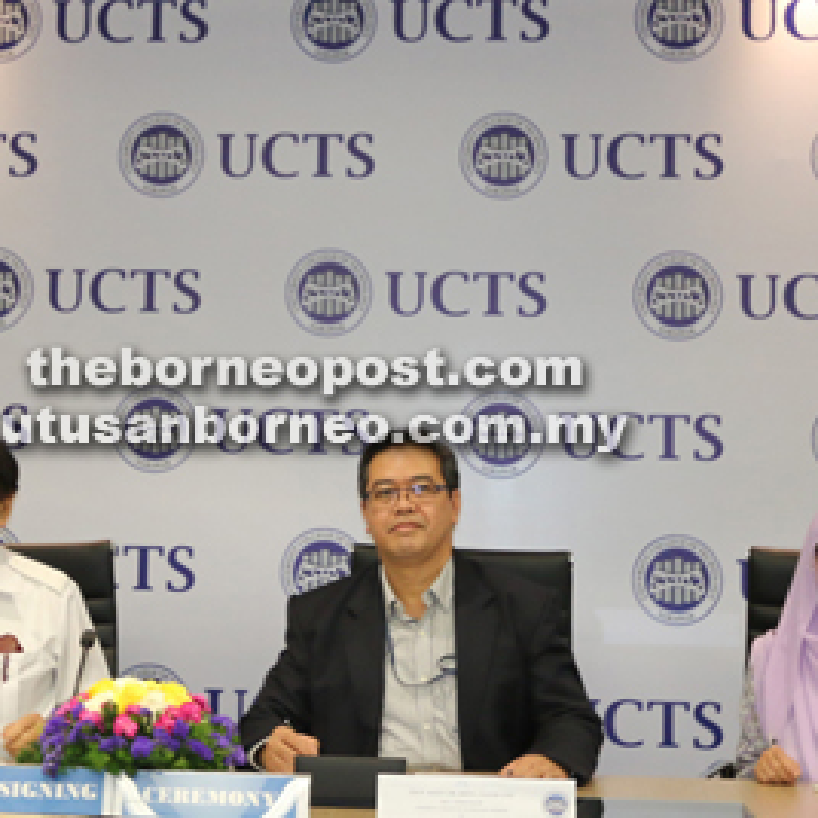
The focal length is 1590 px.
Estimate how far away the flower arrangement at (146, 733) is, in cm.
209.2
